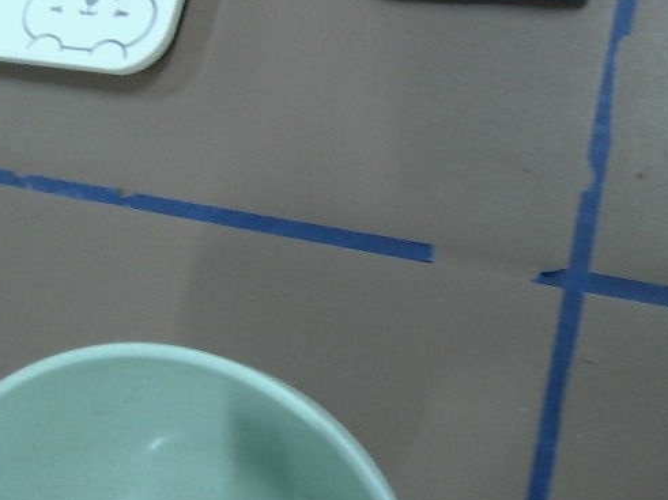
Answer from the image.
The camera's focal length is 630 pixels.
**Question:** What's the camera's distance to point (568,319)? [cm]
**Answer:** roughly 29.8 cm

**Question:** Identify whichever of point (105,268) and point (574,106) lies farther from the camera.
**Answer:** point (105,268)

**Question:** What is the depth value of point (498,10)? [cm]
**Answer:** roughly 34.8 cm

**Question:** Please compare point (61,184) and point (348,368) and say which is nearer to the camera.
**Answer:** point (348,368)

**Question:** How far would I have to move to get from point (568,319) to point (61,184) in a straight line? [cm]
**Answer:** roughly 31.3 cm

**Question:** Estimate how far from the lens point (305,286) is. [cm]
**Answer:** roughly 34.3 cm

